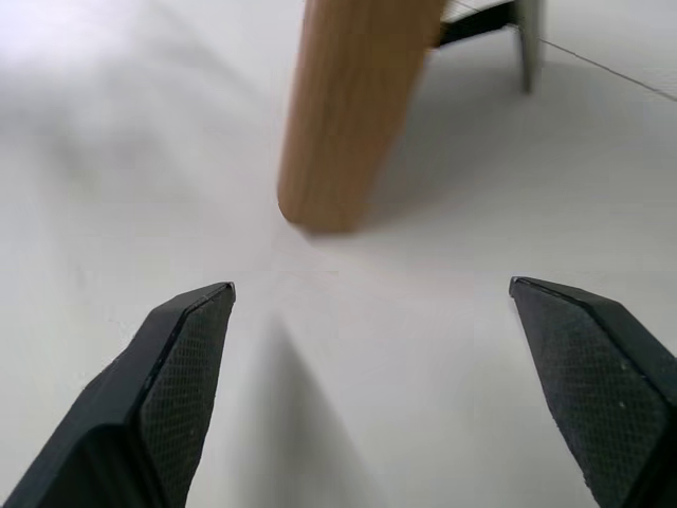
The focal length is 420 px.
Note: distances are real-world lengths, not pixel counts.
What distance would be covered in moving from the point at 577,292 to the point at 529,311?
15 mm

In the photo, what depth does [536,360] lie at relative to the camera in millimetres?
91

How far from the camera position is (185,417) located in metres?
0.07

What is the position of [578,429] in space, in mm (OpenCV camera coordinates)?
(44, 32, 75)

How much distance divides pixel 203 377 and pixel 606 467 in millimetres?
71

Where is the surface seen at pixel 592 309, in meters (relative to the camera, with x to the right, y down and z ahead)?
(0.047, 0.010, 0.074)

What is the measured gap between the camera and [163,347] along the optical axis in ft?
0.22

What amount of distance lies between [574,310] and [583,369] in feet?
0.04

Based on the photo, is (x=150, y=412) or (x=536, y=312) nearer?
(x=150, y=412)

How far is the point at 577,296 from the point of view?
79 mm

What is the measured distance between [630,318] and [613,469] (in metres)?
0.03

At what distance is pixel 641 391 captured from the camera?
0.06 m

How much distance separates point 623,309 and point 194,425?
0.259ft

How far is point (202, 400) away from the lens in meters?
0.08

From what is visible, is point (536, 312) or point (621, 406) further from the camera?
point (536, 312)

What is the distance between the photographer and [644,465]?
0.06 m

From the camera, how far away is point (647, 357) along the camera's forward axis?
0.06 metres

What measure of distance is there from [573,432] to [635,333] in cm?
2.2

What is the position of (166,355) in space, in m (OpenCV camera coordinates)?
(-0.026, 0.016, 0.066)

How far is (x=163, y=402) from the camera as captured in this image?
6.2cm
